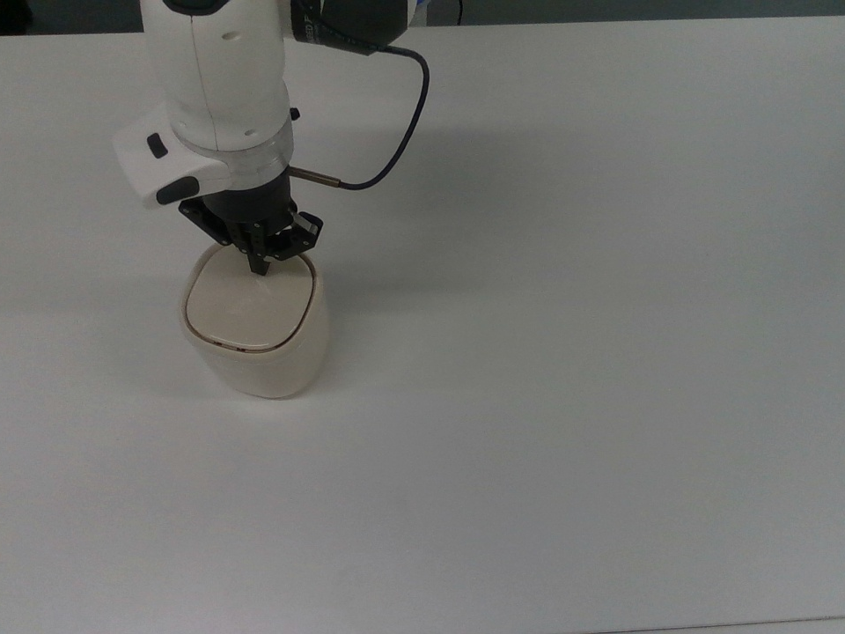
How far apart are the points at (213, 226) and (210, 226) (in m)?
0.003
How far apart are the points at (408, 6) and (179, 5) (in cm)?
16.9
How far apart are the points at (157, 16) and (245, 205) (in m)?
0.185
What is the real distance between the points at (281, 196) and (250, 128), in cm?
10.7
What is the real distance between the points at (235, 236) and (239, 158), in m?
0.155
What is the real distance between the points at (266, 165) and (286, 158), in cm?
2.4
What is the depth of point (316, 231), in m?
0.696
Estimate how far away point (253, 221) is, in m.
0.642
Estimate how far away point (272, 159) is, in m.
0.581
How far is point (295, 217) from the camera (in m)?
0.684
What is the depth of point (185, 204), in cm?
69.2
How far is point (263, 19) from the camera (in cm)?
47.7
